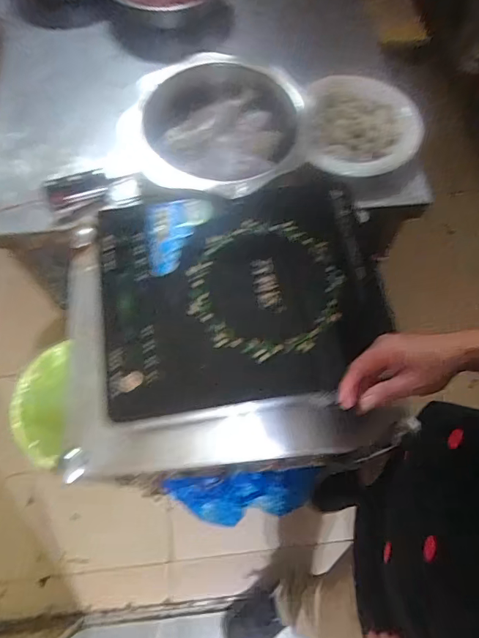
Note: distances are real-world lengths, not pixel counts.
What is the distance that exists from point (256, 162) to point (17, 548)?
122.5 cm

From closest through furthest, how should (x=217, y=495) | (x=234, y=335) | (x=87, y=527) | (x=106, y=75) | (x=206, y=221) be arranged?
(x=234, y=335) < (x=206, y=221) < (x=106, y=75) < (x=217, y=495) < (x=87, y=527)

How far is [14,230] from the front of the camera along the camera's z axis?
0.690 m

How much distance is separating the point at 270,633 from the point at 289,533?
0.248 m

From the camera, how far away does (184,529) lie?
126.8cm

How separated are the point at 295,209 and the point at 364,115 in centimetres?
27.0

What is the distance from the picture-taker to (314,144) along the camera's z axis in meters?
0.742

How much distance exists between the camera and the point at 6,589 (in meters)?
1.164

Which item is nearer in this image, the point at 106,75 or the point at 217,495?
the point at 106,75

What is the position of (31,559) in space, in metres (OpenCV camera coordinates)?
(-0.574, 0.665, 1.189)

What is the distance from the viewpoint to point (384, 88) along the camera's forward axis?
0.796 meters

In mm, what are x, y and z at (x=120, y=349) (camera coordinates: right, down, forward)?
(-150, 38, 542)

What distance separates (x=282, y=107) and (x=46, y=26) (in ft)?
1.754

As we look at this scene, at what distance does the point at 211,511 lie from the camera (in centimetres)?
112.5

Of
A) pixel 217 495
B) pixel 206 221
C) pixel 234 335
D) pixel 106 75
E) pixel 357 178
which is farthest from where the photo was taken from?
pixel 217 495

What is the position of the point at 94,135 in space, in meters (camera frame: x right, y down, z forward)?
(-0.280, -0.356, 0.834)

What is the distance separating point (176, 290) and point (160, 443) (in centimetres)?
21.1

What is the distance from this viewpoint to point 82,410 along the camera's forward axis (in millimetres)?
594

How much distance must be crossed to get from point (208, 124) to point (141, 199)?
0.178m

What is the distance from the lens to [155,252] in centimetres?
60.8

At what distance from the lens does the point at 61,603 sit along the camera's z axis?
115.3cm

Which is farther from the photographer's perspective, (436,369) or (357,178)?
(357,178)

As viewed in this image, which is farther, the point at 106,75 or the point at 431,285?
the point at 431,285
